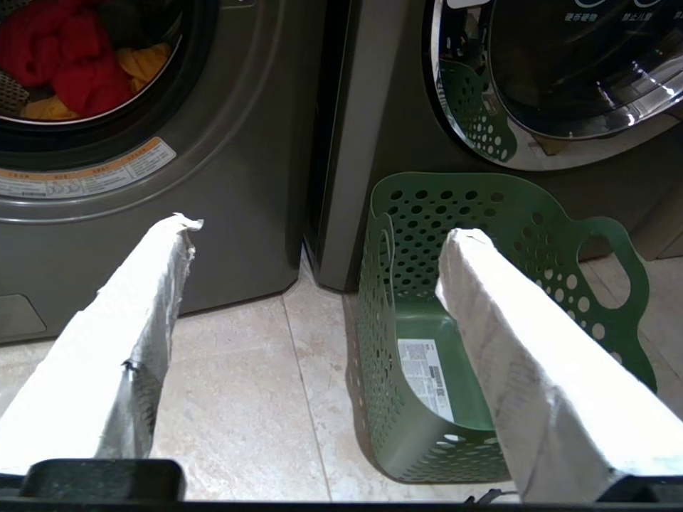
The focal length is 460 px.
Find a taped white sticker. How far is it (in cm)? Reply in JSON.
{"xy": [86, 182], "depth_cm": 61.7}
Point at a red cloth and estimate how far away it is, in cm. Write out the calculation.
Location: (55, 50)
Opposite edges: (11, 75), (109, 42)
Size in the image = √((109 - 11)² + (75 - 42)²) = 103 px
Physical size ≈ 14.7 cm
Depth = focal length · physical size / size in the image = 460 · 14.7 / 103 = 65.7 cm
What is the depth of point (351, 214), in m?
0.741
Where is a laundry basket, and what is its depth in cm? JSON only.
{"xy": [434, 441], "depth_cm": 51.0}
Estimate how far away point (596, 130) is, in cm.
64.8
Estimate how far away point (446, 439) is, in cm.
49.4
